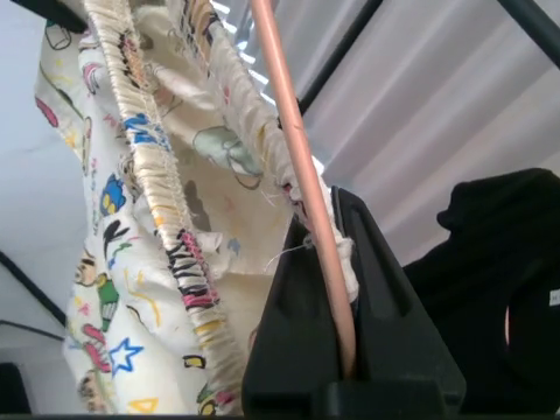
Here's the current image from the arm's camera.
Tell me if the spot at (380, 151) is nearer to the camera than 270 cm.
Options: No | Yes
Yes
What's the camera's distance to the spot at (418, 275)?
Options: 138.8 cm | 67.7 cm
67.7 cm
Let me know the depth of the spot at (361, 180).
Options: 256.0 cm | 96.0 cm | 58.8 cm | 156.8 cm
156.8 cm
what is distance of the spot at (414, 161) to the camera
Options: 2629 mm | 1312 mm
1312 mm
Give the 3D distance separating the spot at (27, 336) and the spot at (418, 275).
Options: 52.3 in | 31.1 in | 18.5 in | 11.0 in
31.1 in
